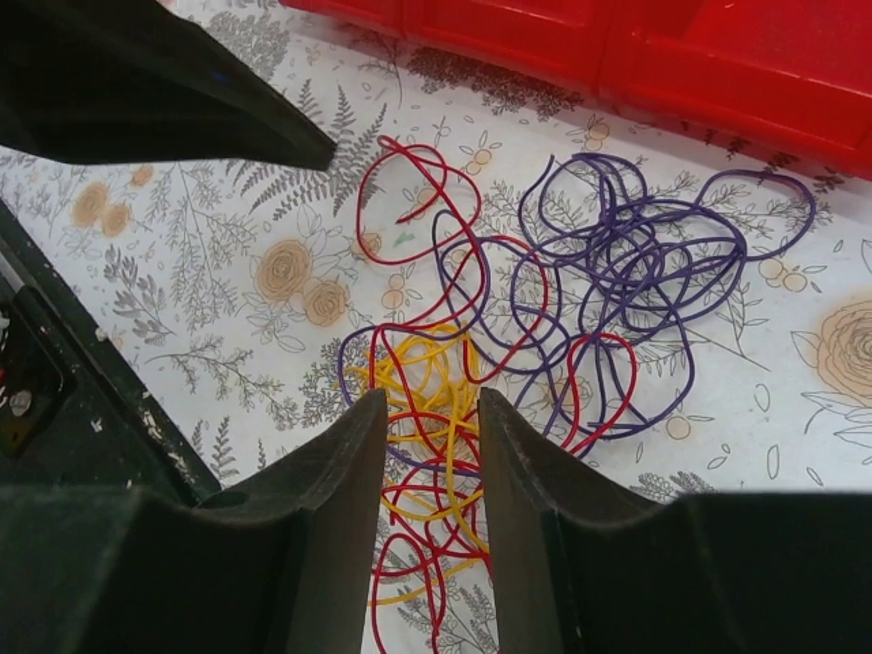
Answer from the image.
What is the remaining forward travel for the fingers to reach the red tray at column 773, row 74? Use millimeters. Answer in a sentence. Along the tool axis, the red tray at column 773, row 74 sits beyond the tool tip by 120 mm.
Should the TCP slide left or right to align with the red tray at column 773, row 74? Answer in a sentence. The side of the gripper that the red tray at column 773, row 74 is on is the right.
